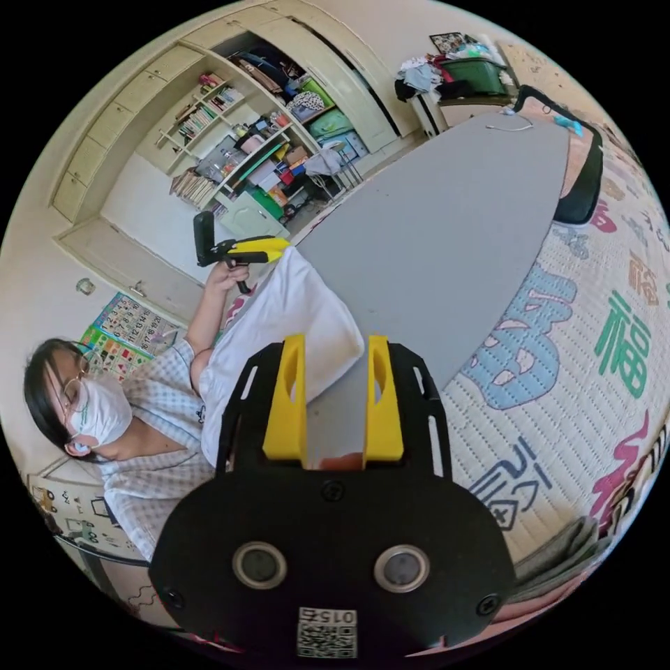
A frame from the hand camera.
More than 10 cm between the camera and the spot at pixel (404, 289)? yes
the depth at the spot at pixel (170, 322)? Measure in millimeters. 1717 mm
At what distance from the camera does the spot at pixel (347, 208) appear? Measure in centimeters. 46 cm
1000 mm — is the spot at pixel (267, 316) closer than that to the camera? yes
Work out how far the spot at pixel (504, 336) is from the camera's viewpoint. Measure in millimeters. 162 mm
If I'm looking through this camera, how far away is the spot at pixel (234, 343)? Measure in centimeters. 45 cm
